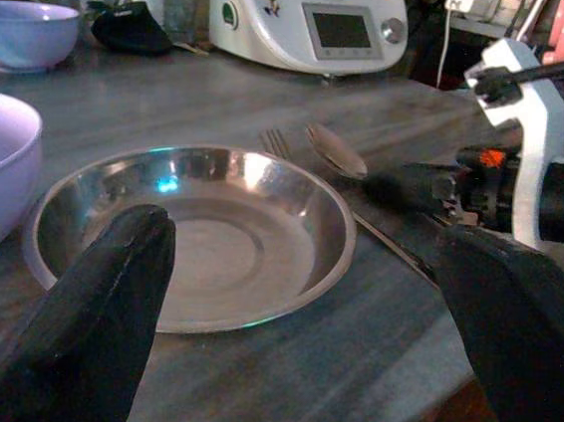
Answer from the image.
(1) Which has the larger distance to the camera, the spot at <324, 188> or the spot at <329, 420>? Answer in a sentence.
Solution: The spot at <324, 188> is more distant.
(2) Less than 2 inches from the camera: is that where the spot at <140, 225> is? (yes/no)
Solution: no
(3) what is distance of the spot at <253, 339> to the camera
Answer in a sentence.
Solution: It's 7.1 inches away.
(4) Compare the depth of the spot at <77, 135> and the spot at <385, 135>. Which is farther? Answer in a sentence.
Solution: The spot at <385, 135> is more distant.
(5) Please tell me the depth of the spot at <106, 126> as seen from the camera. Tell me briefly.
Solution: Around 14.0 inches.
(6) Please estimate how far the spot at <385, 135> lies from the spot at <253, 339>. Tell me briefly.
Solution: Somewhere around 11.4 inches.
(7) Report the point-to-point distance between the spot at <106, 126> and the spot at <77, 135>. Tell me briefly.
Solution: Around 1.1 inches, point to point.
